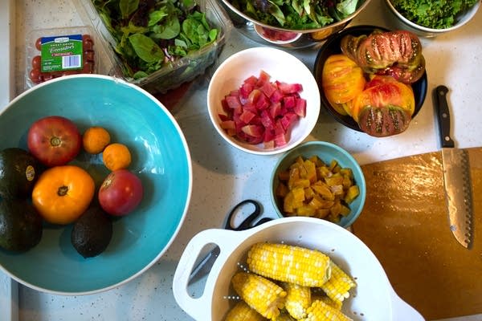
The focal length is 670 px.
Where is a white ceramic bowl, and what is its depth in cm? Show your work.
Position in the image: (276, 72)
Opposite edges: (213, 75), (319, 109)
Apparent size = √((319 - 213)² + (109 - 75)²) = 111 px
Real size ≈ 19.2 cm
Depth = focal length · real size / apparent size = 670 · 19.2 / 111 = 115.9 cm
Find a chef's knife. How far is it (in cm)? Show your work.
Position in the image: (455, 175)
Opposite edges: (439, 87), (467, 247)
Apparent size = √((467 - 439)² + (247 - 87)²) = 162 px
Real size ≈ 28.8 cm
Depth = focal length · real size / apparent size = 670 · 28.8 / 162 = 119.1 cm
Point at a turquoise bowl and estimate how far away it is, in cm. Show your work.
Position in the image: (327, 158)
Opposite edges: (279, 159), (365, 189)
Apparent size = √((365 - 279)² + (189 - 159)²) = 91 px
Real size ≈ 15.6 cm
Depth = focal length · real size / apparent size = 670 · 15.6 / 91 = 114.9 cm
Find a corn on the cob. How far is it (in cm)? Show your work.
Position in the image: (289, 264)
Opposite edges: (247, 255), (330, 271)
Apparent size = √((330 - 247)² + (271 - 255)²) = 85 px
Real size ≈ 12.8 cm
Depth = focal length · real size / apparent size = 670 · 12.8 / 85 = 100.9 cm
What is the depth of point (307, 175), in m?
1.119
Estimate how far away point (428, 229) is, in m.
1.172
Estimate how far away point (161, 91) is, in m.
1.155
